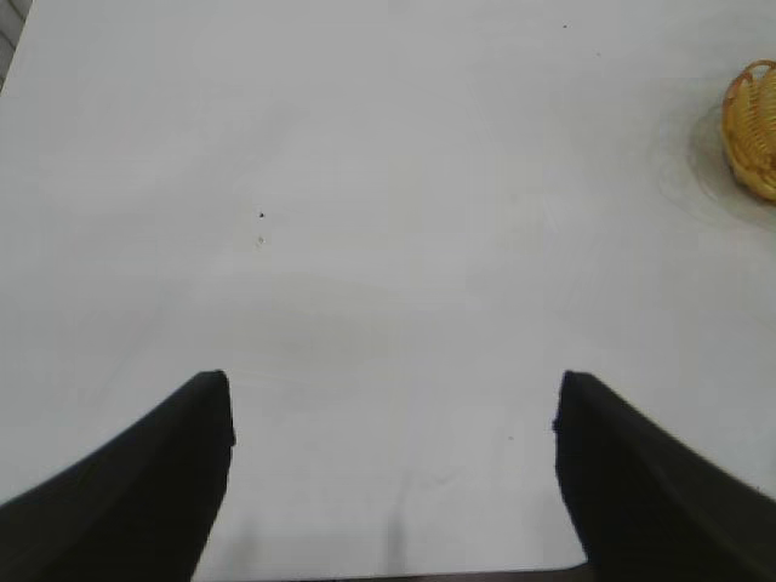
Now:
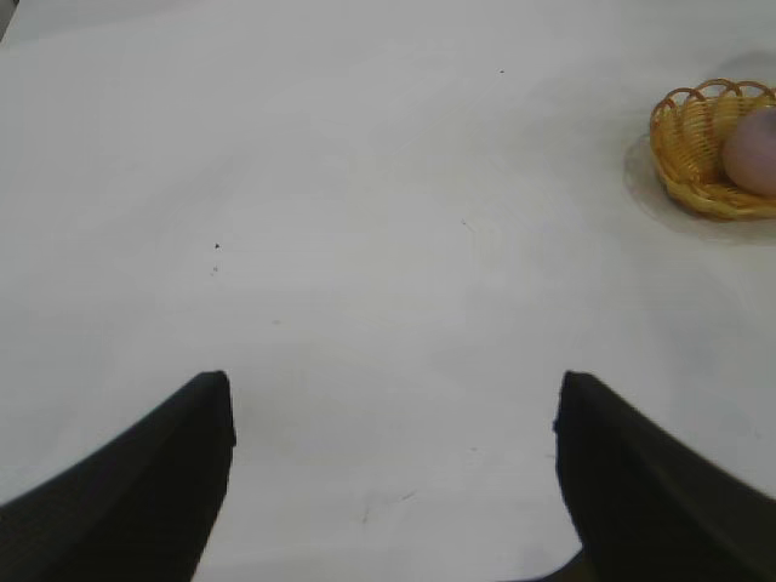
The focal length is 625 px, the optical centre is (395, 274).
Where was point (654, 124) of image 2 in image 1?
[728, 100]
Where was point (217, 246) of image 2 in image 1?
[262, 215]
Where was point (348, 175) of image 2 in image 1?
[395, 140]
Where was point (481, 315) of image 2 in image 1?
[524, 301]
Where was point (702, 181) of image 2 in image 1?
[772, 165]
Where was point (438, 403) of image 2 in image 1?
[473, 390]
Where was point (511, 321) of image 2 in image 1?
[553, 310]
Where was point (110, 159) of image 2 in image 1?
[155, 113]
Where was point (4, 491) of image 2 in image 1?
[58, 450]
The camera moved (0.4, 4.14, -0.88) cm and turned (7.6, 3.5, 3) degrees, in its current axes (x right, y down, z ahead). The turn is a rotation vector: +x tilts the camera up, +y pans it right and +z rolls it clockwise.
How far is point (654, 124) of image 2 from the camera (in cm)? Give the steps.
Same point in image 1: (728, 100)
Lens distortion: small
Without the rotation = (728, 100) rotated by (-7.6, -3.5, -3) degrees = (665, 175)
Disparity in y = 175 - 124 = 51 px
Pixels from centre = 175 - 274 = -99 px
Depth = (focal length * move down - pixels from centre * move ahead) / disparity = (625 * 4.14 - (-99) * (-0.88)) / 51 = (2587.5 - 87.12) / 51 = 2500.38 / 51 = 49.0 cm
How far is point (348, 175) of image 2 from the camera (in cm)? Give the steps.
Same point in image 1: (395, 140)
Lens distortion: small
Without the rotation = (395, 140) rotated by (-7.6, -3.5, -3) degrees = (352, 226)
Disparity in y = 226 - 175 = 51 px
Pixels from centre = 226 - 274 = -48 px
Depth = (focal length * move down - pixels from centre * move ahead) / disparity = (625 * 4.14 - (-48) * (-0.88)) / 51 = (2587.5 - 42.24) / 51 = 2545.26 / 51 = 49.9 cm
